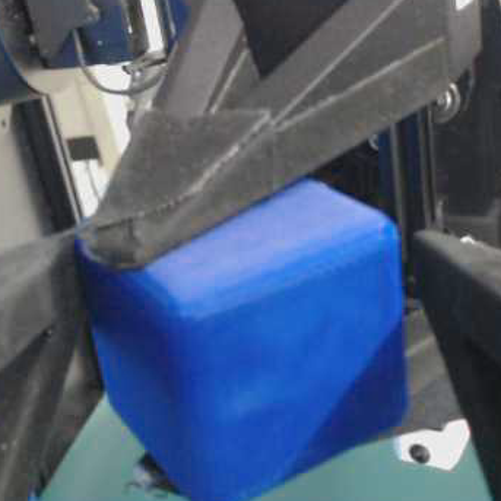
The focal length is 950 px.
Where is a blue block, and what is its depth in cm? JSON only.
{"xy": [250, 352], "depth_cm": 13.0}
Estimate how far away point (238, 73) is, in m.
0.181
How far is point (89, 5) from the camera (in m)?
0.549
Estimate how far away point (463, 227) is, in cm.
24.3
